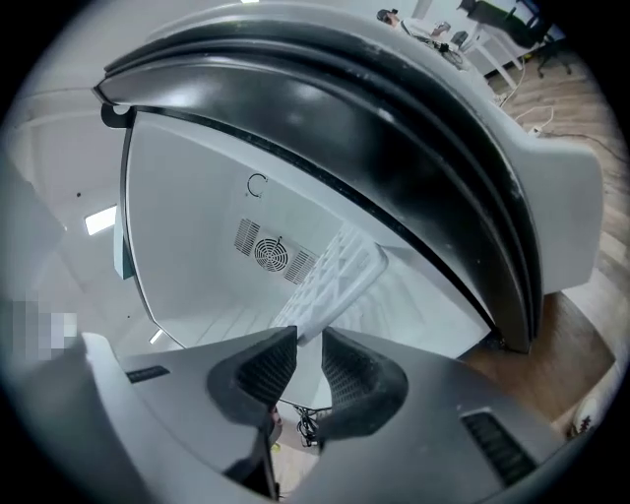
> Give me the depth of the spot at (233, 175).
Around 25.1 cm.
> Give me the depth of the spot at (180, 225).
Around 19.2 cm.
> Give me the depth of the spot at (214, 237).
Around 30.5 cm.
> Give me the depth of the spot at (437, 322).
Around 16.0 cm.
> Give me the depth of the spot at (215, 327).
Around 28.5 cm.
> Give me the depth of the spot at (389, 311).
Around 25.3 cm.
